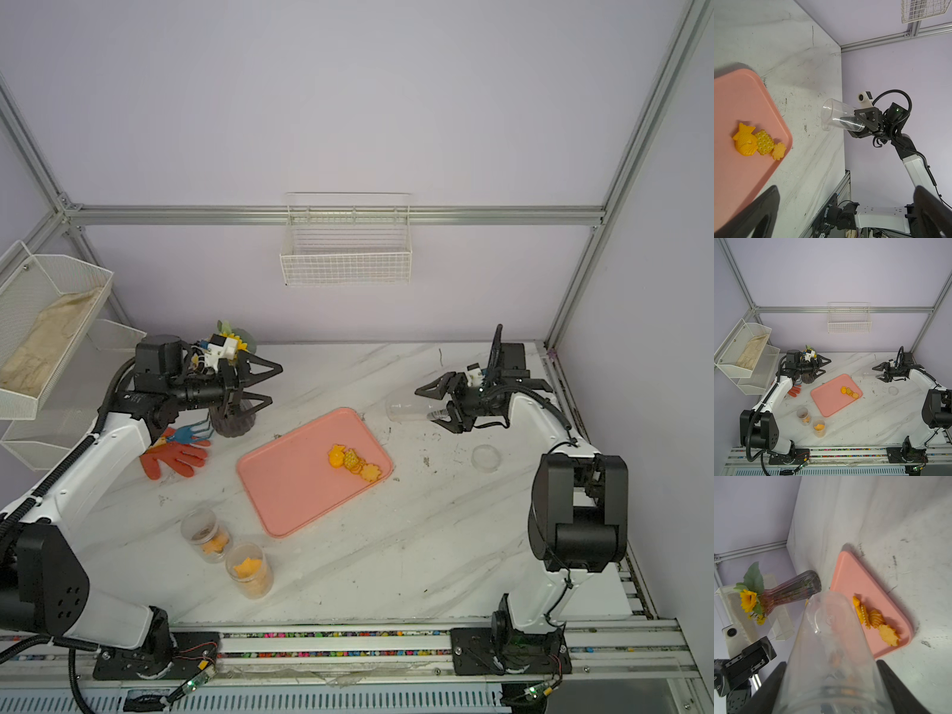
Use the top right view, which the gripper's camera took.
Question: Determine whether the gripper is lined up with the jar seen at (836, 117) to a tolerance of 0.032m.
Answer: no

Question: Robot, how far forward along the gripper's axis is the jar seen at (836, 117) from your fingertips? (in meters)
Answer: Approx. 0.231m.

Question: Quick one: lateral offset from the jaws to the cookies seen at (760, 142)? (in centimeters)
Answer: Just about 19.3cm left.

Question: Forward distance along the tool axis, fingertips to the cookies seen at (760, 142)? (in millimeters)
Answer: 176mm.

